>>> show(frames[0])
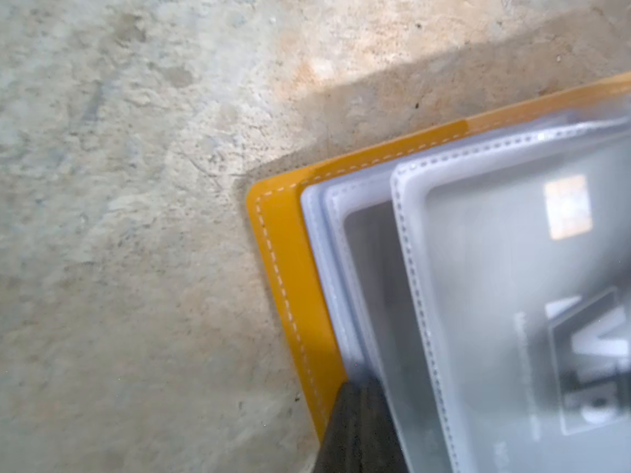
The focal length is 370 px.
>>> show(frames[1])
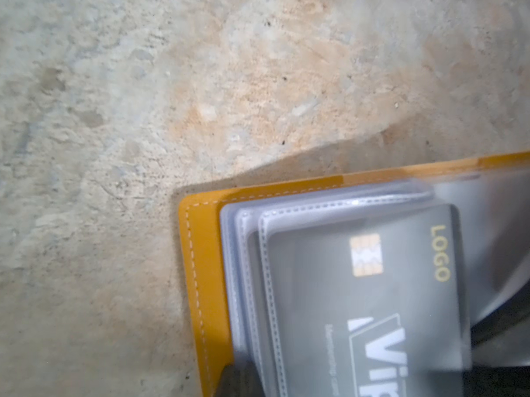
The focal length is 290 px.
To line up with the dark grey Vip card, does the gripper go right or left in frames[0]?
right
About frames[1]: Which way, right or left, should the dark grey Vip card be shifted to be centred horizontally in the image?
left
